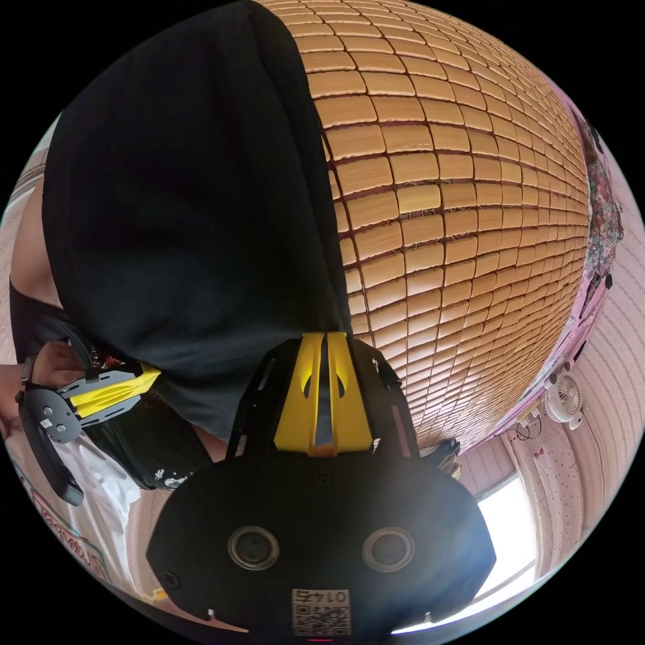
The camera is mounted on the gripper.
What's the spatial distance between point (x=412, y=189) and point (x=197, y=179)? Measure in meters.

0.137 m.

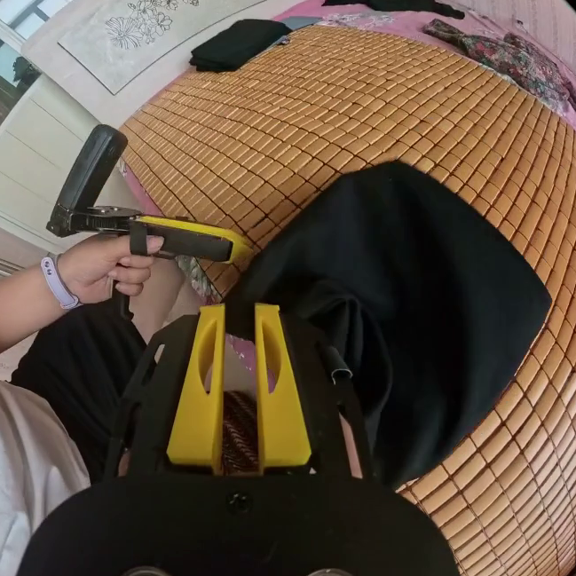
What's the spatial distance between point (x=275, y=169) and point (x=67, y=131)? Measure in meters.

1.009 m.

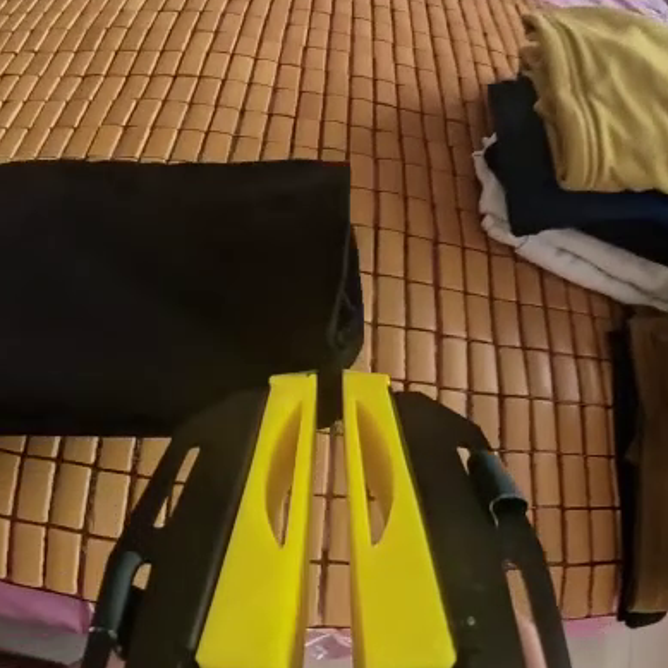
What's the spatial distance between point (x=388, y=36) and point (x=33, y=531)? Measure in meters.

0.551 m.

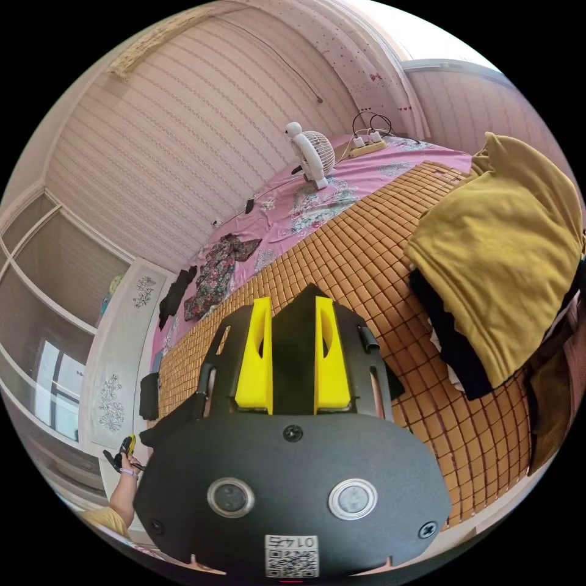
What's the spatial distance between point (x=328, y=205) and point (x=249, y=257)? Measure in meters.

0.388 m.

